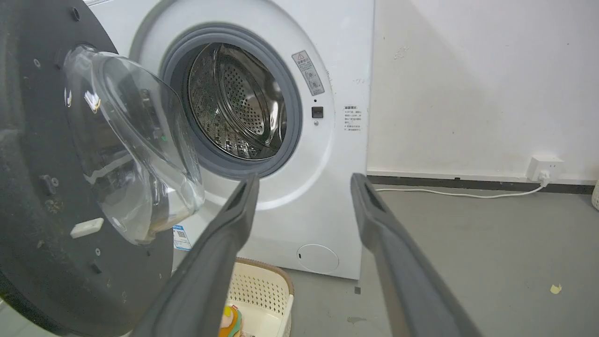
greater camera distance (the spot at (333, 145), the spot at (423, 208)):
the spot at (423, 208)
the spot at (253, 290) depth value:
57.2 cm
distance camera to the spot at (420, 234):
76.3 cm
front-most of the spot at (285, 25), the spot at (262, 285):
the spot at (285, 25)
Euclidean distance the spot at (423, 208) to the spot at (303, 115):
68.8 cm
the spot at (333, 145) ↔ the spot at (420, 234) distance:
53.6 cm
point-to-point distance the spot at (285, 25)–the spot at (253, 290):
58.8 cm
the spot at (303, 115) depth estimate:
45.5 cm
